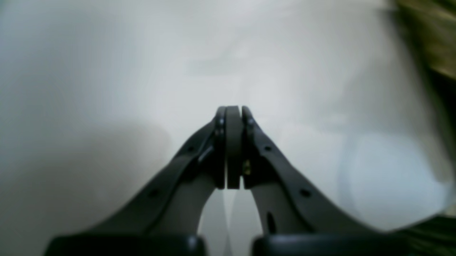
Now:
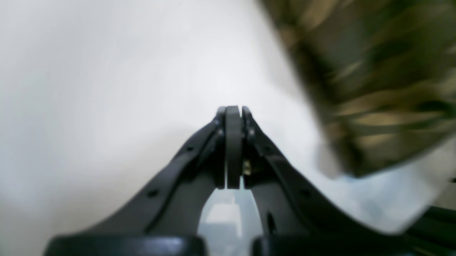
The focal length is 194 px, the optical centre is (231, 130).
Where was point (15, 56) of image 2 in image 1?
out of view
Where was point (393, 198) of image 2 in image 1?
out of view
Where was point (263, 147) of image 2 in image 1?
on the gripper
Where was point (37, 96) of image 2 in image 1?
out of view
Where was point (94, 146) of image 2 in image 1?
[284, 41]
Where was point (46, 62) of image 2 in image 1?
out of view
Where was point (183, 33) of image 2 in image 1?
out of view
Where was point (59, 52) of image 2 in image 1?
out of view
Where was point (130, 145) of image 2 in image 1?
[307, 51]
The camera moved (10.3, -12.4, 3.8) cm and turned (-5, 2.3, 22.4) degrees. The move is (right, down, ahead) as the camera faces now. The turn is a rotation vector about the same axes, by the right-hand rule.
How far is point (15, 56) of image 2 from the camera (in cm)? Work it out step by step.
In image 1: out of view, so can't triangulate
Depth by eye ≈ 13.4 cm
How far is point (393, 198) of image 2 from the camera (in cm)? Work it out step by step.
In image 1: out of view, so can't triangulate
Depth by eye ≈ 16.9 cm
